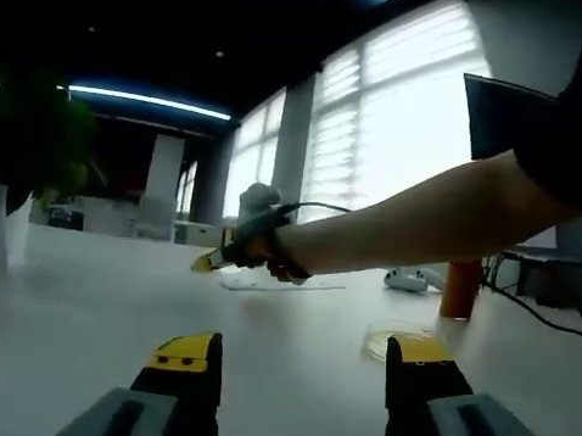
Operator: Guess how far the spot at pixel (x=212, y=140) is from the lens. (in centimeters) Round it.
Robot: 522 centimeters
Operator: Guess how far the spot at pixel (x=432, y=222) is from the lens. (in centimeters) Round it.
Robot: 22 centimeters
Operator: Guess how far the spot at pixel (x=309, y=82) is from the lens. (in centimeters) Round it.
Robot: 266 centimeters
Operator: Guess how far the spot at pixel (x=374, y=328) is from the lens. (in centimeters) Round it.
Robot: 34 centimeters
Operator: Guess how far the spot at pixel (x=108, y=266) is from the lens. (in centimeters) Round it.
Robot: 46 centimeters
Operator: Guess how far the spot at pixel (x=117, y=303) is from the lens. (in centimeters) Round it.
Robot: 28 centimeters
